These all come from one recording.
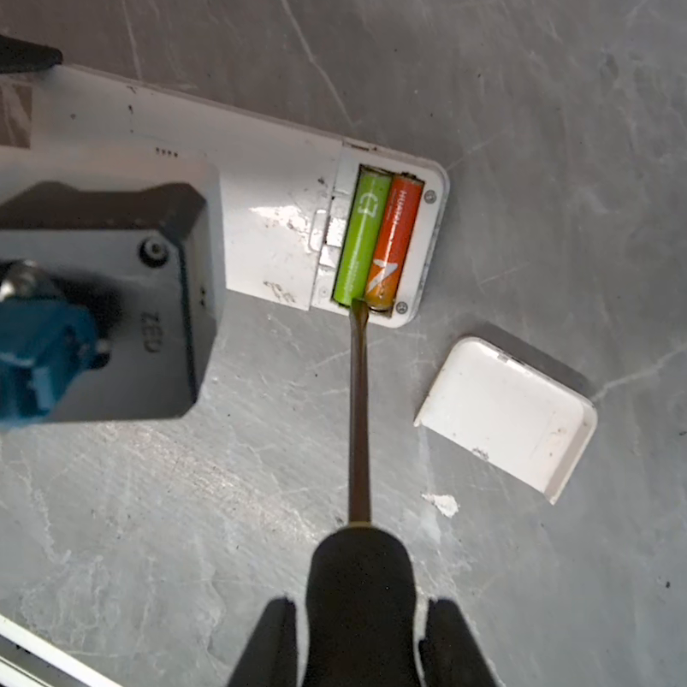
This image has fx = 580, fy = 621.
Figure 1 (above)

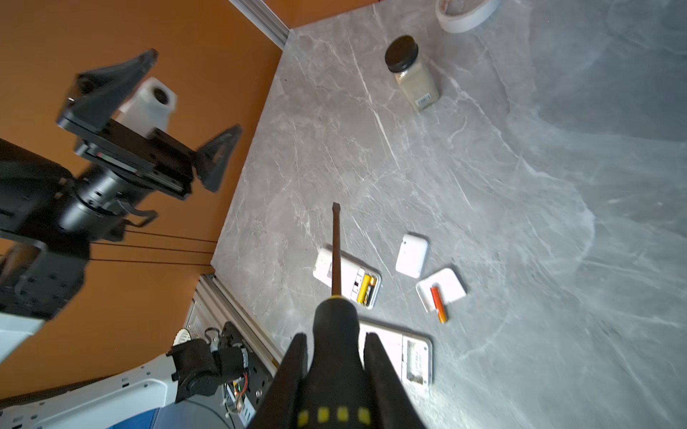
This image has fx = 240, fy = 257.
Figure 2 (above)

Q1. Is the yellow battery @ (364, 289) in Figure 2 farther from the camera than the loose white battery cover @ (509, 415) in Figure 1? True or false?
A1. true

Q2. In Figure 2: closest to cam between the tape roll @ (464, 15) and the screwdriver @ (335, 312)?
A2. the screwdriver

